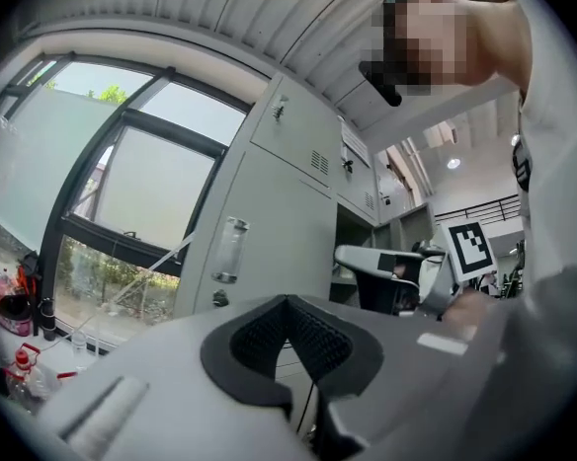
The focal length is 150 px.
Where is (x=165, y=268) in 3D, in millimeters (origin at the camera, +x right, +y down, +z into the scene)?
(-727, 236, 728)

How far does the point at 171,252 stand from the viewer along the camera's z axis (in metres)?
0.498

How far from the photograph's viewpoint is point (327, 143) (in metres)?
0.461

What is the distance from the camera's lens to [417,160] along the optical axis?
3949mm

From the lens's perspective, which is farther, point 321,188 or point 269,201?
point 321,188

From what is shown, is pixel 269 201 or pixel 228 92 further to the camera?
pixel 228 92

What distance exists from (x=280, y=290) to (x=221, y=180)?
235 millimetres

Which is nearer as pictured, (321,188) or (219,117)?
(321,188)

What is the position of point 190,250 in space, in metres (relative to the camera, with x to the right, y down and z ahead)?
(-0.150, 0.031, 0.203)

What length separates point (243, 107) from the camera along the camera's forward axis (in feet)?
3.787

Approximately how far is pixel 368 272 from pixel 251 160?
0.949ft

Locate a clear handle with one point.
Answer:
[227, 250]

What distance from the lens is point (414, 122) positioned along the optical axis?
1.046 meters

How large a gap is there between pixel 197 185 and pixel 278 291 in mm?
983

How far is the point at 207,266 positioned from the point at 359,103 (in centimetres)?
202.4

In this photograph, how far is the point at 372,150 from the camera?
1561 millimetres

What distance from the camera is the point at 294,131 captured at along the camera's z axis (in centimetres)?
37.8

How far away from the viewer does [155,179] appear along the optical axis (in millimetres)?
770
